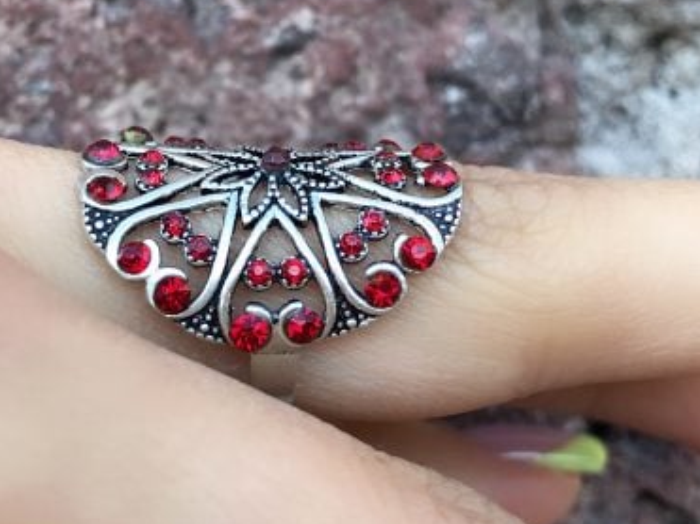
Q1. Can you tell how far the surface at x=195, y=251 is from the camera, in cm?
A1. 16.1 centimeters

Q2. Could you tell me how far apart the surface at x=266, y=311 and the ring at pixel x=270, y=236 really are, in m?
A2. 0.006 meters

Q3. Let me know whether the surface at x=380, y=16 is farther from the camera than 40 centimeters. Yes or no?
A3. no

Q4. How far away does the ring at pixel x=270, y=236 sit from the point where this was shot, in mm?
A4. 162 millimeters

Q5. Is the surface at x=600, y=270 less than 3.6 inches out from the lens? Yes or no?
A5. no

